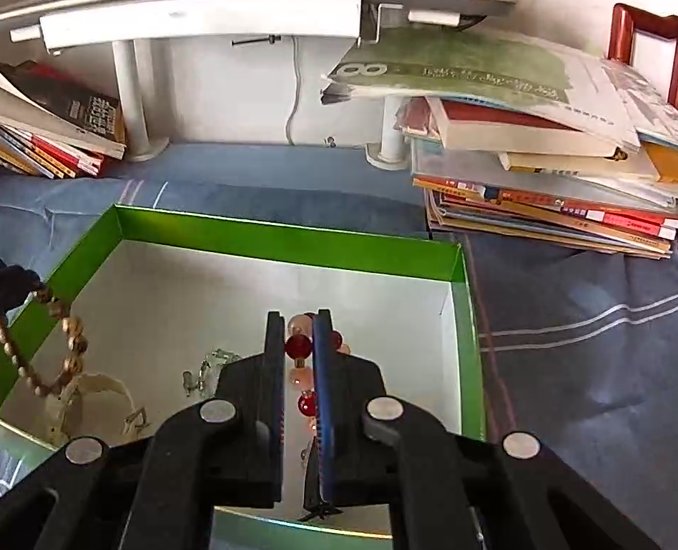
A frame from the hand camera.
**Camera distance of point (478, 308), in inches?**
13.9

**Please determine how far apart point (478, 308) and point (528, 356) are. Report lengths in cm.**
6.1

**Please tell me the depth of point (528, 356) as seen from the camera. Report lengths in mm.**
315

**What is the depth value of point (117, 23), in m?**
0.243

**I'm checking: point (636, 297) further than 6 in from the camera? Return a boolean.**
True

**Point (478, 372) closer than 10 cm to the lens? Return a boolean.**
False

